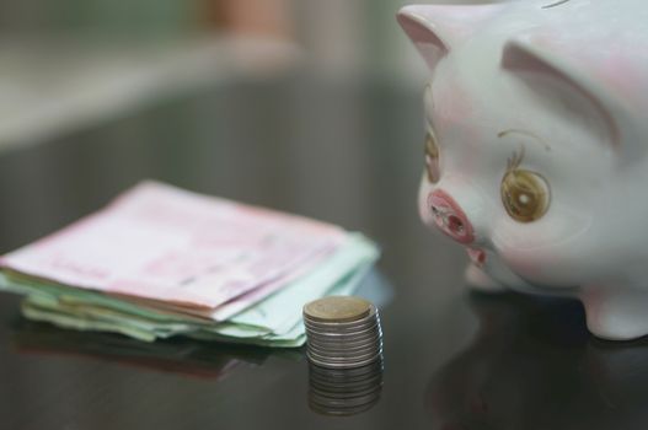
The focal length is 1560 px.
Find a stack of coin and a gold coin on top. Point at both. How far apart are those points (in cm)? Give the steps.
Stack of coin: pixel (342, 332), depth ≈ 50.6 cm
Gold coin on top: pixel (337, 308), depth ≈ 51.2 cm
Offset in the image plane ≈ 0.7 cm
Depth offset = 51.2 - 50.6 = 0.6 cm
Total distance = sqrt(offset in the image plane^2 + depth offset^2) = sqrt(0.7^2 + 0.6^2) = 0.9 cm
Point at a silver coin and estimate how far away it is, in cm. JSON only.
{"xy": [343, 358], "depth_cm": 50.9}
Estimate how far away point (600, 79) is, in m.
0.462
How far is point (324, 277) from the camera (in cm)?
57.1
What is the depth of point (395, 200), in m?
0.702
